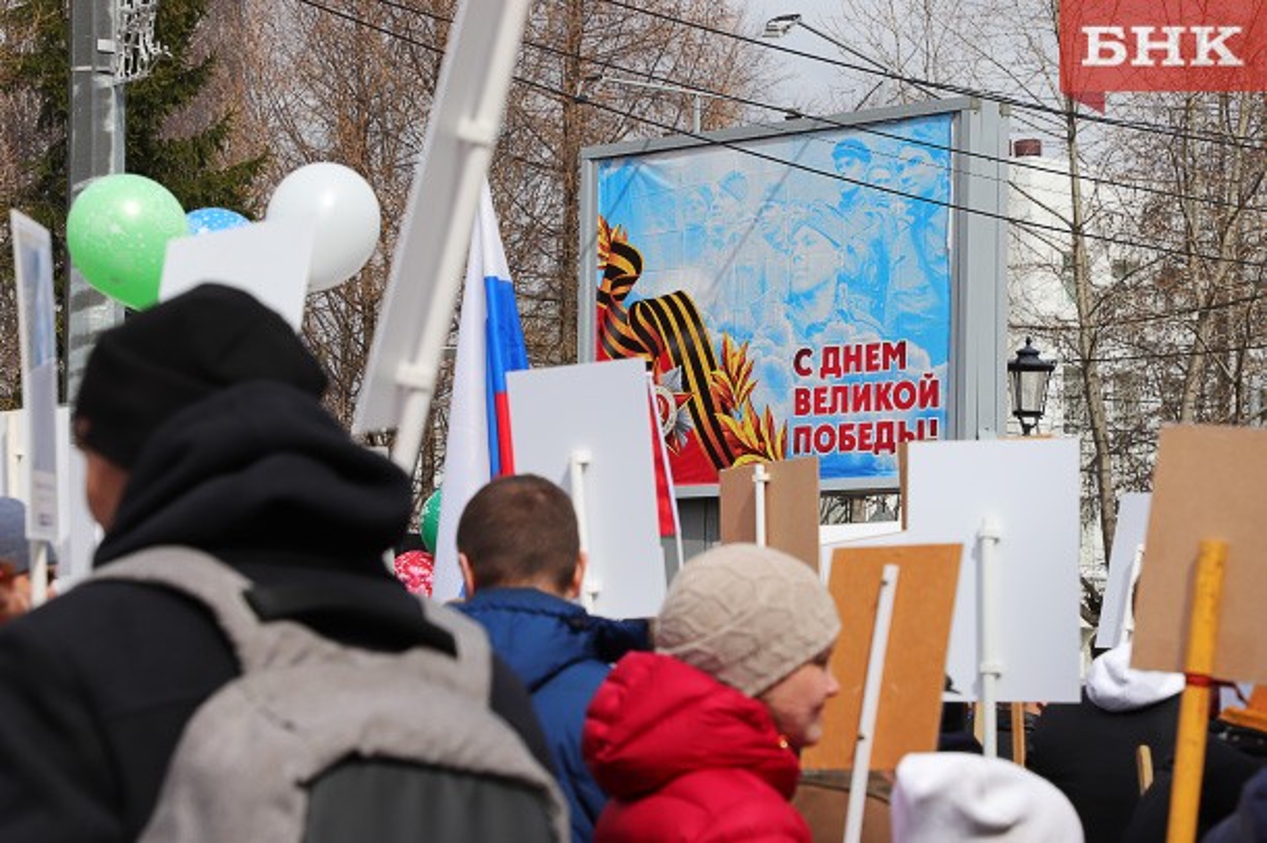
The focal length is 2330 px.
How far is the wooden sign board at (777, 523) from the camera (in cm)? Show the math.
Edges: (814, 457), (814, 570)
True size: about 30.8 cm
Size in pixels = 570 - 457 = 113 px
Depth = focal length * true size / size in pixels = 2330 * 30.8 / 113 = 635.1 cm
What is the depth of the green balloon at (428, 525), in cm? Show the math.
Edges: (437, 487), (430, 553)
True size: about 41.9 cm
Size in pixels = sqrt((437 - 430)^2 + (553 - 487)^2) = 66 px
Depth = focal length * true size / size in pixels = 2330 * 41.9 / 66 = 1479.2 cm
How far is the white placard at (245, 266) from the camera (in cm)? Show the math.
Edges: (161, 274), (309, 273)
True size: about 29.4 cm
Size in pixels = sqrt((309 - 161)^2 + (274 - 273)^2) = 148 px
Depth = focal length * true size / size in pixels = 2330 * 29.4 / 148 = 462.9 cm
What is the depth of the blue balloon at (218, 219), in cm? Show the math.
Edges: (188, 229), (250, 221)
True size: about 24.9 cm
Size in pixels = sqrt((250 - 188)^2 + (229 - 221)^2) = 63 px
Depth = focal length * true size / size in pixels = 2330 * 24.9 / 63 = 920.9 cm
